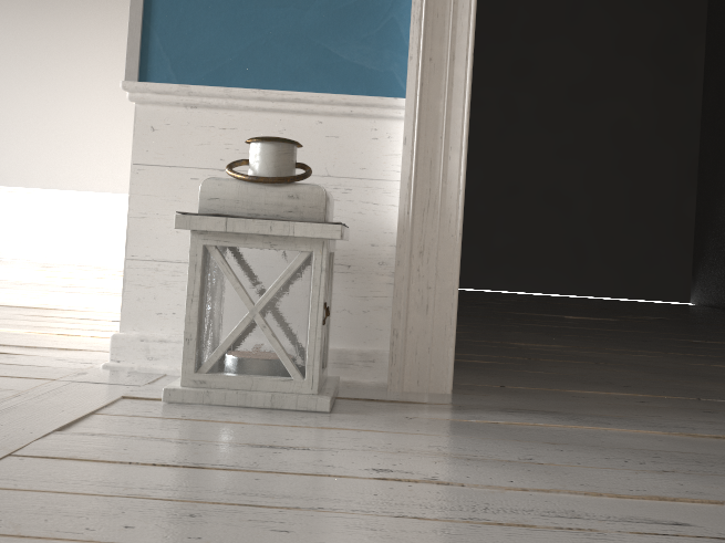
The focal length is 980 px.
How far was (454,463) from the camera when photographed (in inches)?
51.9

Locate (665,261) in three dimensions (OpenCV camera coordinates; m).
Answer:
(2.48, -0.08, 7.91)

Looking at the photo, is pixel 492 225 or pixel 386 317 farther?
pixel 492 225

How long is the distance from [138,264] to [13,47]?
22.3ft

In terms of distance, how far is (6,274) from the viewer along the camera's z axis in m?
5.66

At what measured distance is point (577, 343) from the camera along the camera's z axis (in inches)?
133

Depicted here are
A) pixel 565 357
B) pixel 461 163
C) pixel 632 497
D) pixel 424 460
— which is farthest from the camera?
pixel 565 357

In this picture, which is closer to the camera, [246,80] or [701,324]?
[246,80]

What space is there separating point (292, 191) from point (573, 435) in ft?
2.07

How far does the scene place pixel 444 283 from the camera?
1985mm

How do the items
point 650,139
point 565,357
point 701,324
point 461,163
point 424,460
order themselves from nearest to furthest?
point 424,460
point 461,163
point 565,357
point 701,324
point 650,139

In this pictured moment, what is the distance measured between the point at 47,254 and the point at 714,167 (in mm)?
5386

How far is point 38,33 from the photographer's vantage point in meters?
8.13

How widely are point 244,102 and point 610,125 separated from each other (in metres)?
6.38

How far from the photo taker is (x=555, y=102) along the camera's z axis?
793 cm

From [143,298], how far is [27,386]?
1.09 ft

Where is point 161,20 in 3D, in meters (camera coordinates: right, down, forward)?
(-0.42, -0.52, 2.03)

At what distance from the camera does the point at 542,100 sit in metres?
7.94

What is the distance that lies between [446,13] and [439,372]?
0.73m

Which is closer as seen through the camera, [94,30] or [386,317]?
[386,317]

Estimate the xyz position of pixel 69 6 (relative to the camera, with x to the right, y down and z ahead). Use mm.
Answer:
(-2421, -2196, 8108)

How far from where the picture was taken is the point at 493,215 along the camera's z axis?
26.2ft

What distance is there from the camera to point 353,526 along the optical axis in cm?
102
